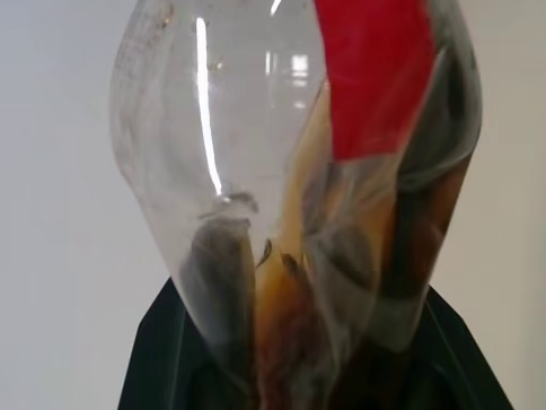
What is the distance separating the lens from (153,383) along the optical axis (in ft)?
0.200

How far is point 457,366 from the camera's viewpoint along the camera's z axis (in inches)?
2.69

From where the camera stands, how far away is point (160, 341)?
0.217 feet

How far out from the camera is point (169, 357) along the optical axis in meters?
0.064

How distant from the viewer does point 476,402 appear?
6.4 cm

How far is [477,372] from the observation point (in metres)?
0.070

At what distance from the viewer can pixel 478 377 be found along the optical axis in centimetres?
6.9

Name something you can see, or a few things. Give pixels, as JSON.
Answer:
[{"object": "plain red strip", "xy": [369, 33]}]
